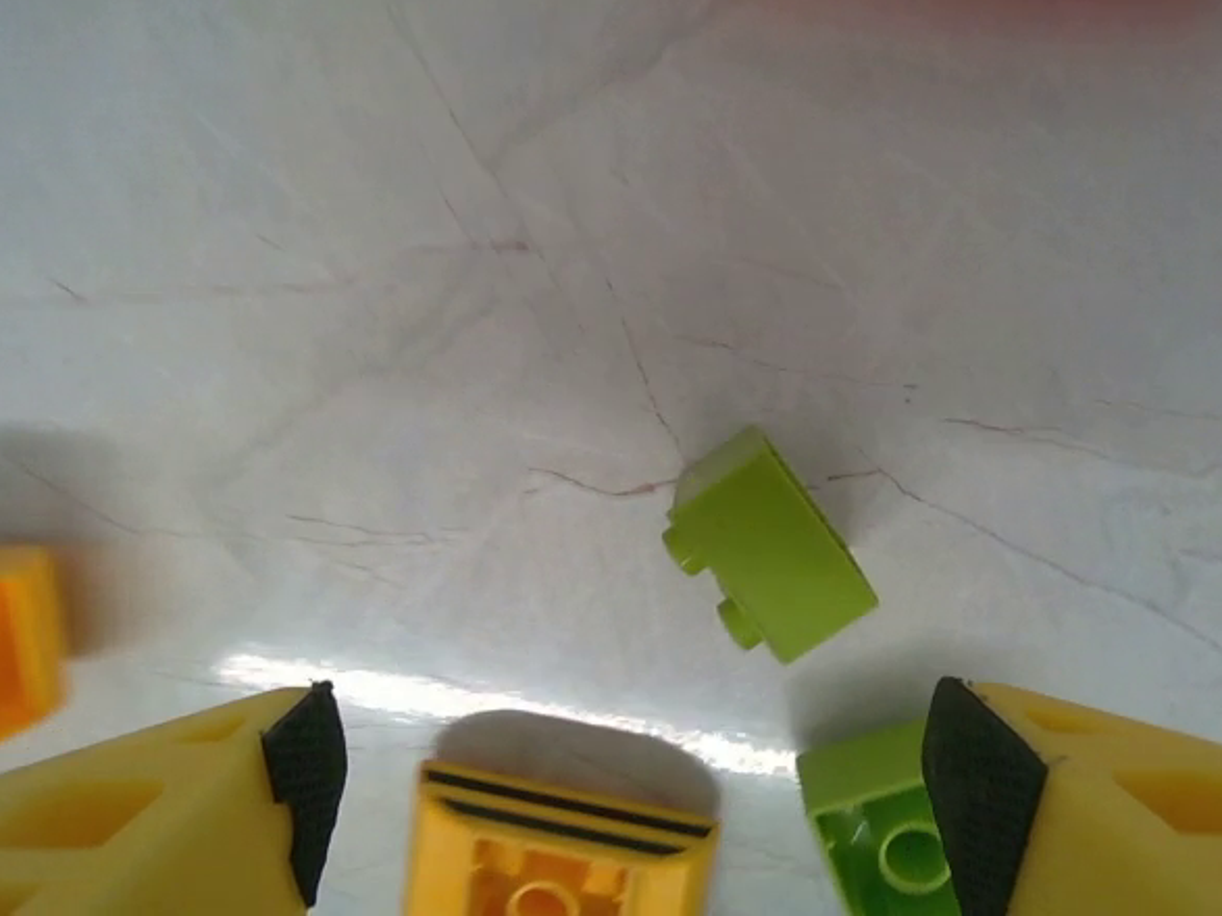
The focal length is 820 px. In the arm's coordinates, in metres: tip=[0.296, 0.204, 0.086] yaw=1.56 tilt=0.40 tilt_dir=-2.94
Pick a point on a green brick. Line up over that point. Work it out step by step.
Green brick: pixel (773, 544)
Spot straight below the gripper: (661, 567)
Gap right in the picture ≈ 0.020 m
Gap up in the picture ≈ 0.012 m
Picture right, in the arm's axes = (cos(yaw), sin(yaw)) = (cos(1.56), sin(1.56)) = (0.011, 1.000)
Picture up, in the arm's axes = (-sin(yaw), cos(yaw)) = (-1.000, 0.011)
Move = gap right * picture right + gap up * picture up = 0.020 * (0.011, 1.000) + 0.012 * (-1.000, 0.011) = (-0.012, 0.020) m
New position = tip + move = (0.296, 0.204) + (-0.012, 0.020) = (0.284, 0.224) m
Length of the move = sqrt((-0.012)^2 + 0.020^2) = 0.023 m
Lined up before the move (within 0.02 m)? 0.023 >= 0.02, so no
